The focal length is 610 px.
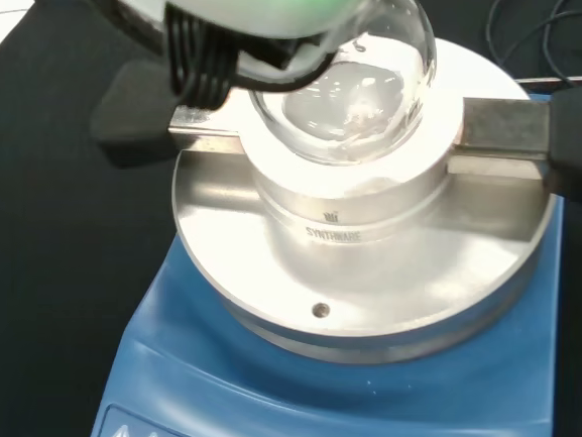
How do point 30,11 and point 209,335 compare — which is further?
point 30,11

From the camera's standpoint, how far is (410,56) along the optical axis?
0.617 ft

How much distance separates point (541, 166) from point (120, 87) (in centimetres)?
15.8

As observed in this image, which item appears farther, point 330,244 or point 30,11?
point 30,11

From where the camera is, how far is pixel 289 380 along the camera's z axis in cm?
22.6

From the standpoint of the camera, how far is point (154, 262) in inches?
12.32

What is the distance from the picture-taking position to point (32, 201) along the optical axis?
0.35 metres

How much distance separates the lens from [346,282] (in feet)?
0.68

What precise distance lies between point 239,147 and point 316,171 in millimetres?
38

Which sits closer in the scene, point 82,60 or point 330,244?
point 330,244

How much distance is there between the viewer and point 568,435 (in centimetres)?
23.5

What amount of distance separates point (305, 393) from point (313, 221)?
63 mm

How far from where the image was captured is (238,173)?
0.23m

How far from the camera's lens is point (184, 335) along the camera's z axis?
9.54 inches

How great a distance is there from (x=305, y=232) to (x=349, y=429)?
69mm

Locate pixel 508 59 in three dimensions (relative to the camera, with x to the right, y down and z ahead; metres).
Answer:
(0.128, -0.094, 0.363)

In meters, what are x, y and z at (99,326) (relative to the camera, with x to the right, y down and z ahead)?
(-0.091, 0.052, 0.297)
